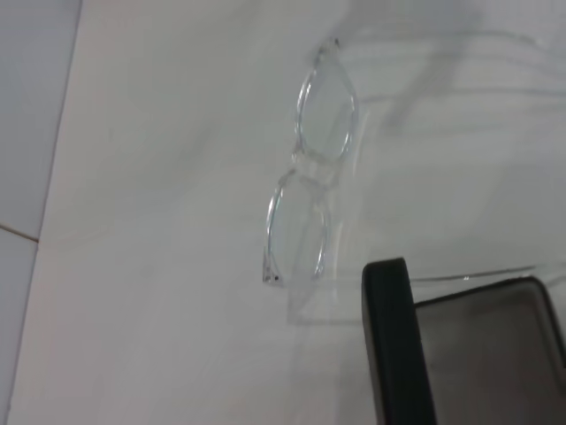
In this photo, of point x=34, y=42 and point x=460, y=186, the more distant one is point x=34, y=42.
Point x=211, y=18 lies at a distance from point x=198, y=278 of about 24.3 centimeters.
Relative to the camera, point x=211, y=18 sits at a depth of 47.0 centimeters.
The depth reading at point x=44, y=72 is 52.9 centimeters.
